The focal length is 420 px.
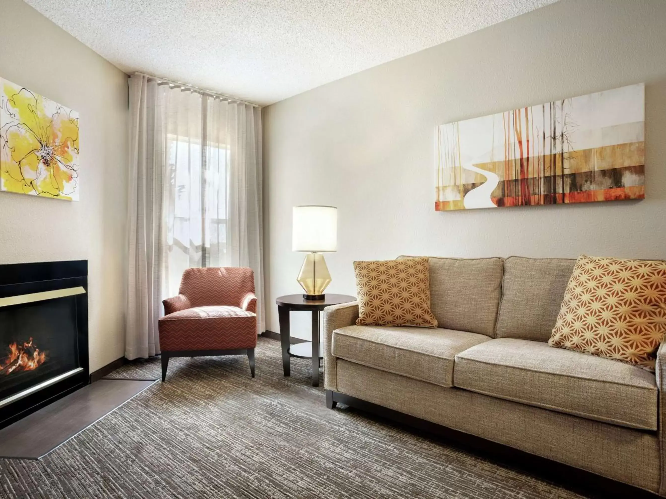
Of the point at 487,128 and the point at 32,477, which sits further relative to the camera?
the point at 487,128

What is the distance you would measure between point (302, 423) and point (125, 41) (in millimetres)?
2958

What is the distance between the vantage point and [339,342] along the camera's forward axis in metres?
2.55

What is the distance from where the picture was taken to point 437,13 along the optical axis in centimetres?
278

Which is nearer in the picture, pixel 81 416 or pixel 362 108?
pixel 81 416

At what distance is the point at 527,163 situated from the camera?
275 cm

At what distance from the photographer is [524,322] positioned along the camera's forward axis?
2.44m

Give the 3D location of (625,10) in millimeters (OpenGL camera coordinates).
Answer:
(1657, 1355, -2402)

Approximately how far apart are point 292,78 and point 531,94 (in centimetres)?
206

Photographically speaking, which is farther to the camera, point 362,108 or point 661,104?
point 362,108

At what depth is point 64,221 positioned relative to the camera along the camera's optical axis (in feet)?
9.84

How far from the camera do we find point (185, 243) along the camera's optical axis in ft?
13.1

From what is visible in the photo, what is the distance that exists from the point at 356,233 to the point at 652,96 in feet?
7.28

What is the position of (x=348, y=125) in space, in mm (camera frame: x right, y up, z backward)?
(138, 1123, -3832)

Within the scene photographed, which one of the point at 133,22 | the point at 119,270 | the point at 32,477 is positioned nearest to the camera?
the point at 32,477

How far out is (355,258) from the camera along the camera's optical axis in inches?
149

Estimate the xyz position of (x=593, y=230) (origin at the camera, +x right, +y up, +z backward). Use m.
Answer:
(1.55, 0.11, -2.52)

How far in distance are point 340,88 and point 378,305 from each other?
7.25 feet

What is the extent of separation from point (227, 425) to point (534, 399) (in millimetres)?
1607

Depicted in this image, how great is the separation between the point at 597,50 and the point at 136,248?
3660mm

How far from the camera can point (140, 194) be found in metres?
3.70

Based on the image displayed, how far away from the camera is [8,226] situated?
253cm

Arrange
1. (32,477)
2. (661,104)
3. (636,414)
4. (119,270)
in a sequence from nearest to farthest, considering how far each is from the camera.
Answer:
(636,414) < (32,477) < (661,104) < (119,270)
